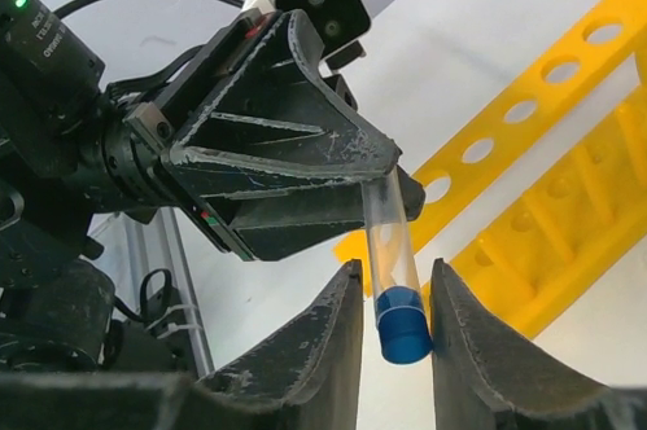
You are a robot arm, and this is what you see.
> How wide is the blue-capped tube where the fingers would close on it? Answer in cm. A rough figure will do.
1 centimeter.
